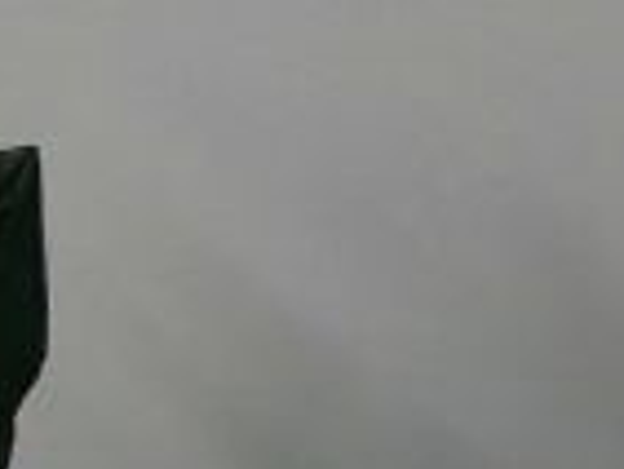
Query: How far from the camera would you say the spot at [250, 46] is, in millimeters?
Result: approximately 223 millimeters
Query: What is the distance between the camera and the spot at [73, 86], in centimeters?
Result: approximately 22 centimeters
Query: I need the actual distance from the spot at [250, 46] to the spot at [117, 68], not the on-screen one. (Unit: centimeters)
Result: approximately 3 centimeters
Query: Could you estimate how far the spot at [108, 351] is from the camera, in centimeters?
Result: approximately 18 centimeters
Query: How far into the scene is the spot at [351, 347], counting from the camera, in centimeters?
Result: approximately 18 centimeters
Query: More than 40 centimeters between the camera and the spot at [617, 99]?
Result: no
